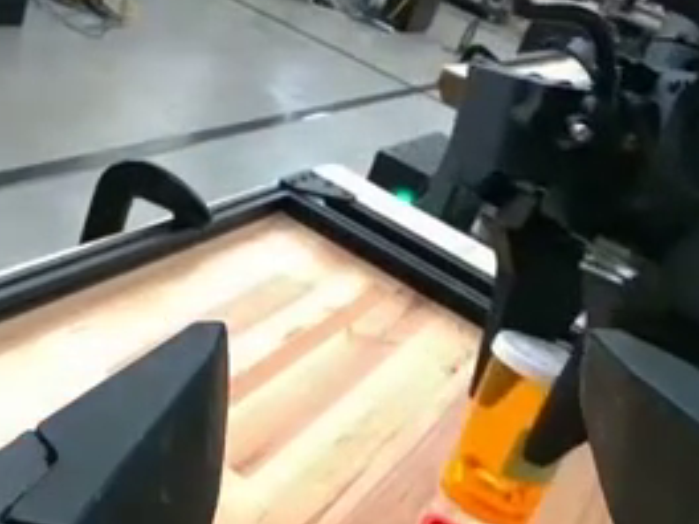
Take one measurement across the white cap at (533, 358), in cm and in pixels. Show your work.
True size ≈ 2.7 cm
Endpoints: (494, 345), (562, 368)
Size in pixels = √((562 - 494)² + (368 - 345)²) = 72 px
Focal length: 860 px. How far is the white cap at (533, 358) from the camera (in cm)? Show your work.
Distance from the camera = focal length · true size / size in pixels = 860 · 2.7 / 72 = 32.2 cm
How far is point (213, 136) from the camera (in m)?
3.433
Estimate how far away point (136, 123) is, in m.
3.296
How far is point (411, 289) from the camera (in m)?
0.795
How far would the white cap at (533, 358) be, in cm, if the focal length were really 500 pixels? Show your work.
Distance from the camera = focal length · true size / size in pixels = 500 · 2.7 / 72 = 18.8 cm
